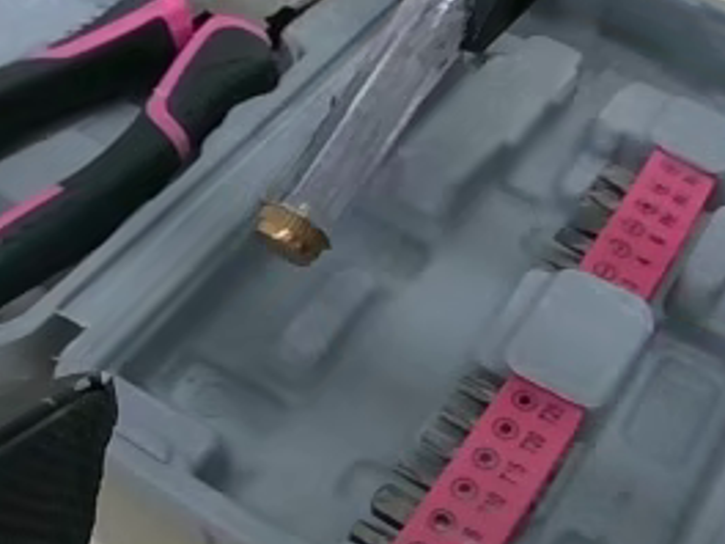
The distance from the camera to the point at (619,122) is 0.257 m.
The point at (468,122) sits 0.255 m from the camera.
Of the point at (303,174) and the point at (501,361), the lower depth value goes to the point at (303,174).
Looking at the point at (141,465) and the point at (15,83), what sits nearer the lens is the point at (141,465).
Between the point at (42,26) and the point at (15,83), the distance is 0.042 m.
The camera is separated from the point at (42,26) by 0.284 m.
